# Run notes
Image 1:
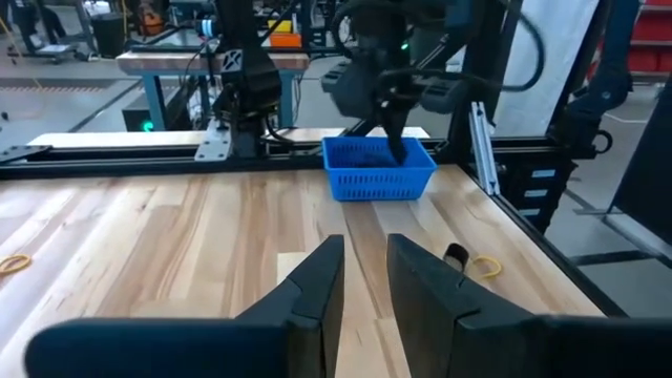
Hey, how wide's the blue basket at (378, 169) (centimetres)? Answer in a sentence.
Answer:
The blue basket at (378, 169) measures 14.8 centimeters across.
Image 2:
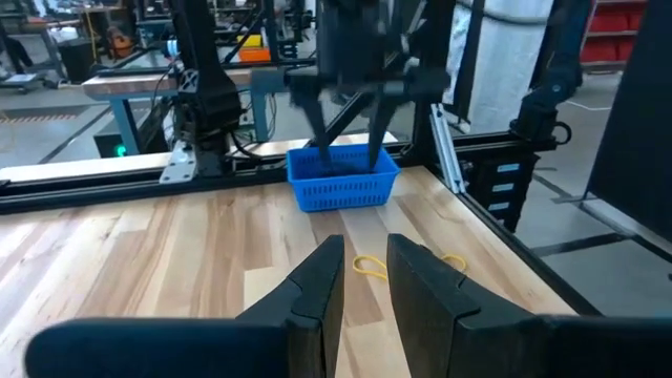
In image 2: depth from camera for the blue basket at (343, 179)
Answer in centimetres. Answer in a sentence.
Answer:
From the lens, the blue basket at (343, 179) is about 45.8 centimeters away.
